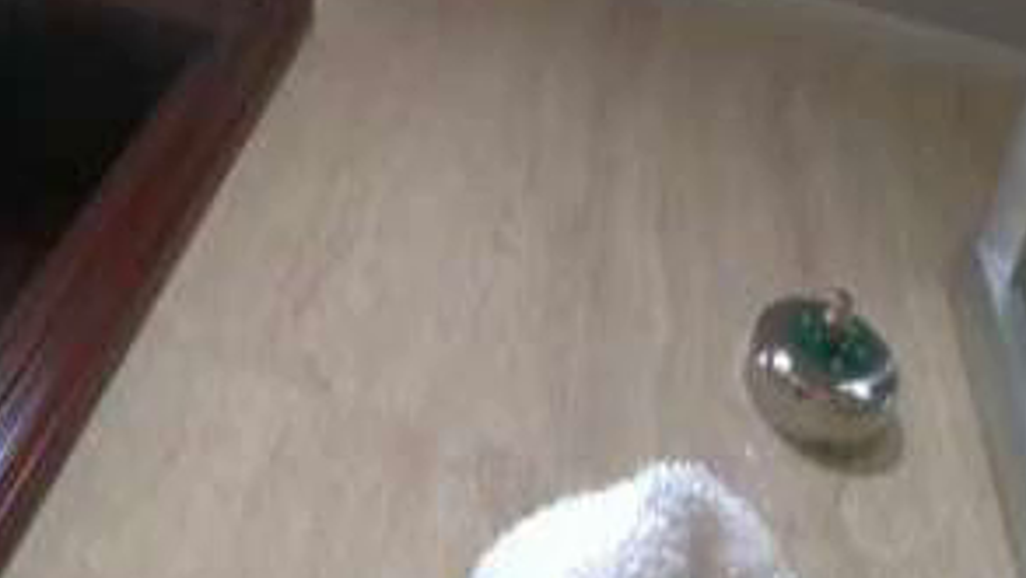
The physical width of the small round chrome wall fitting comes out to 8 cm.
